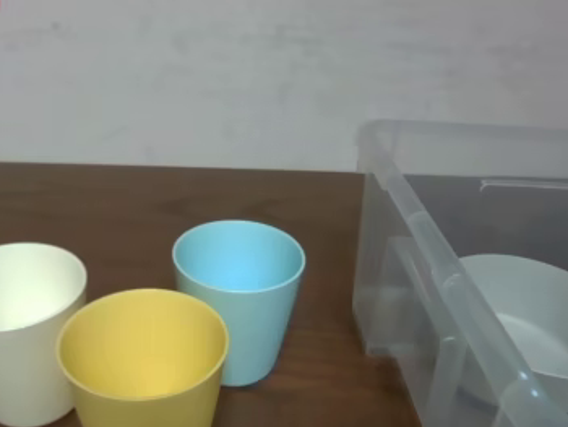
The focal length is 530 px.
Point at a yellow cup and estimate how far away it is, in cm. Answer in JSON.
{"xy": [143, 341], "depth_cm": 27.9}
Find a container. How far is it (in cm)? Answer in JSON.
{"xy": [559, 198], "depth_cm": 36.8}
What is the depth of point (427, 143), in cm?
34.4
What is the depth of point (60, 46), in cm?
52.5
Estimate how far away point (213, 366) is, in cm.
25.1
